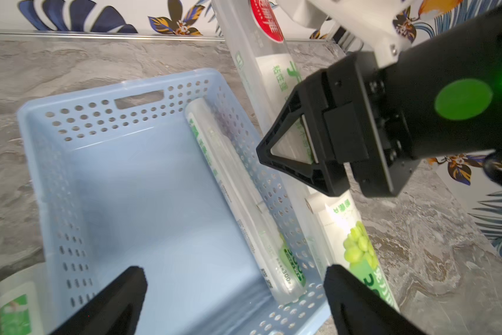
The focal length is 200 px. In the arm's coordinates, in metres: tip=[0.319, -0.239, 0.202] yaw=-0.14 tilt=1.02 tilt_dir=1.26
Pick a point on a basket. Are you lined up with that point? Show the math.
Basket: at (133, 204)
Where the gripper would land if lowered vertically: (197, 285)
Error right in the image: about -0.098 m
Error up in the image: about 0.093 m
Image right, in the arm's axes = (cos(yaw), sin(yaw)) = (cos(-0.14), sin(-0.14)) = (0.990, -0.140)
Image up, in the arm's axes = (-sin(yaw), cos(yaw)) = (0.140, 0.990)
Move = error right * image right + error up * image up = -0.098 * (0.990, -0.140) + 0.093 * (0.140, 0.990) = (-0.084, 0.106) m
New position = tip + move = (0.319, -0.239) + (-0.084, 0.106) = (0.235, -0.133) m
Distance to move = sqrt((-0.084)^2 + 0.106^2) = 0.135 m
Lined up (within 0.02 m)? 0.135 >= 0.02, so no
